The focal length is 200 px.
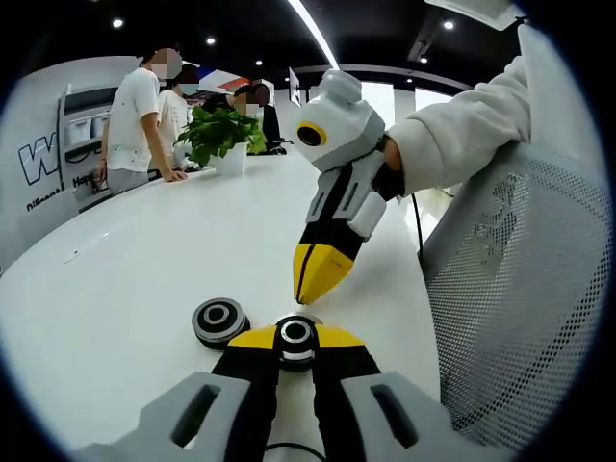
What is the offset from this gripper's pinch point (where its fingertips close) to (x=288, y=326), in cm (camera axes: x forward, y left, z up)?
(0.8, 1.3, -0.1)

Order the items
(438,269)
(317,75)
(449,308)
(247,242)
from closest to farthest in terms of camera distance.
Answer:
1. (449,308)
2. (438,269)
3. (247,242)
4. (317,75)

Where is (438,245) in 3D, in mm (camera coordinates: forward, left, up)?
(213, -169, -14)

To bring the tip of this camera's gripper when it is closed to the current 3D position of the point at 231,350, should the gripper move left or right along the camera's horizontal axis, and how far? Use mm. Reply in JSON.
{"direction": "left", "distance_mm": 37}

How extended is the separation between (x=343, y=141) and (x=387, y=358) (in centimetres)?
16.8

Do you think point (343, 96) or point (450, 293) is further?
point (450, 293)

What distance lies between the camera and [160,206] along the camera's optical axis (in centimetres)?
43.9

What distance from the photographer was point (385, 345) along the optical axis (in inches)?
4.98

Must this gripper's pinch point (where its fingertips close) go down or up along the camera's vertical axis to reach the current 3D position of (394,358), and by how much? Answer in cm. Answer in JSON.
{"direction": "down", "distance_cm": 3.0}

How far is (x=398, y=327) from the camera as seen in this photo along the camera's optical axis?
14.0 cm

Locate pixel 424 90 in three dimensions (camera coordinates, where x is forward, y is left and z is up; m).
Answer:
(3.678, -3.259, 3.865)

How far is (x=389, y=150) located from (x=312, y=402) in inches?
8.57

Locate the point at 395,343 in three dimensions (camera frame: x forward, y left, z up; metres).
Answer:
(0.127, -0.069, -0.082)

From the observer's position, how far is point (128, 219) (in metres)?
0.367

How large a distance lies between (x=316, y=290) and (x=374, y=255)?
0.121m

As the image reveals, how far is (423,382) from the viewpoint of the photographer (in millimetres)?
92

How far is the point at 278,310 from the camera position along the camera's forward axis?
0.163m

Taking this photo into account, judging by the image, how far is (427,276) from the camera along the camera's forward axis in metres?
0.212

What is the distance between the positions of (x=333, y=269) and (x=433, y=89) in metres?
6.165

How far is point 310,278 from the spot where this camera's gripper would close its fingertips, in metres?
0.039

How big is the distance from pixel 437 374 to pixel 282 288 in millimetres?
156

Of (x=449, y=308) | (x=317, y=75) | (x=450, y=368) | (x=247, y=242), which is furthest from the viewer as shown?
(x=317, y=75)

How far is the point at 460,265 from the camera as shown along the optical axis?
0.166 meters

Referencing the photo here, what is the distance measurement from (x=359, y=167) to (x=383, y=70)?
17.460 ft

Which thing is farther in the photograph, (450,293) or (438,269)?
(438,269)

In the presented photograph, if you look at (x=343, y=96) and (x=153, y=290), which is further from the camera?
(x=153, y=290)

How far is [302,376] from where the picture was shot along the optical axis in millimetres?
108
